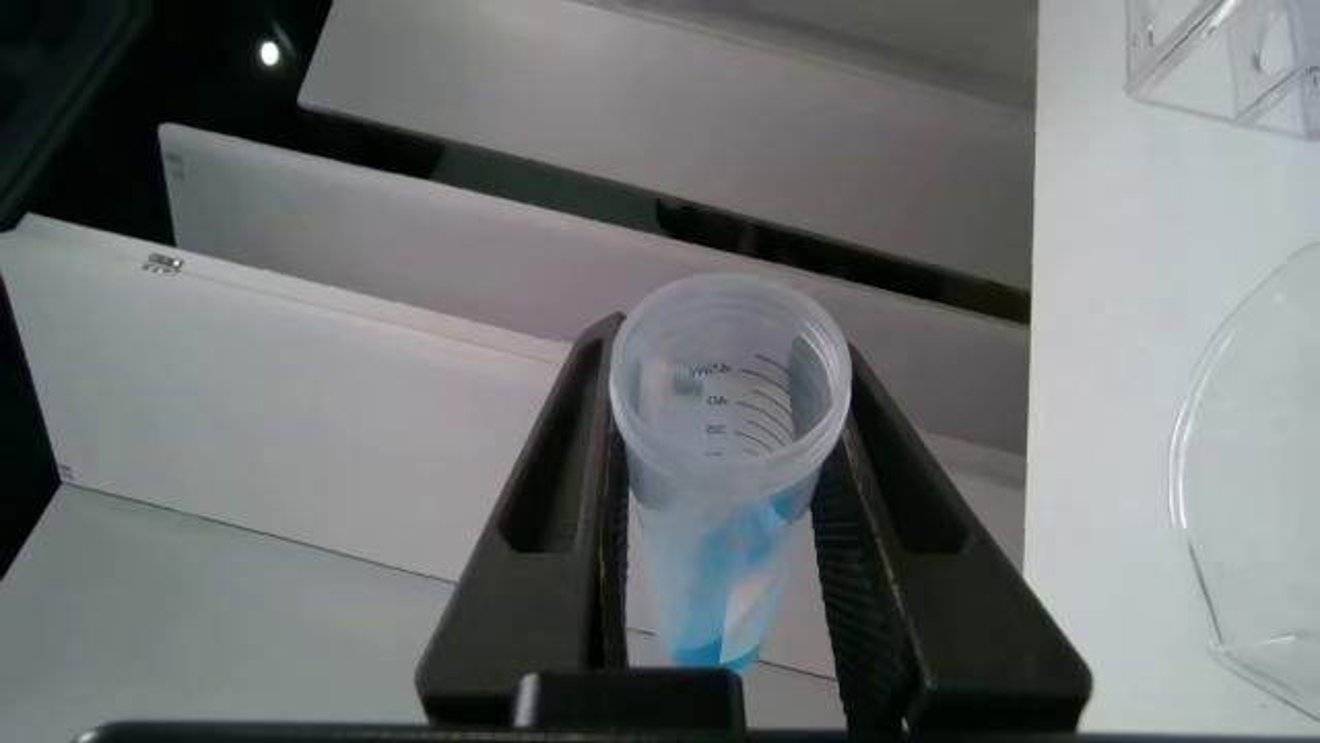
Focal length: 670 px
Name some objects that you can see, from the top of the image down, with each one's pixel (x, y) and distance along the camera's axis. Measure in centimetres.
1. white panel: [910, 170]; 147.9 cm
2. white panel: [1151, 223]; 29.8 cm
3. white panel: [953, 374]; 104.5 cm
4. white panel: [335, 420]; 92.2 cm
5. clear glass dish: [1244, 483]; 22.4 cm
6. white panel: [112, 609]; 102.5 cm

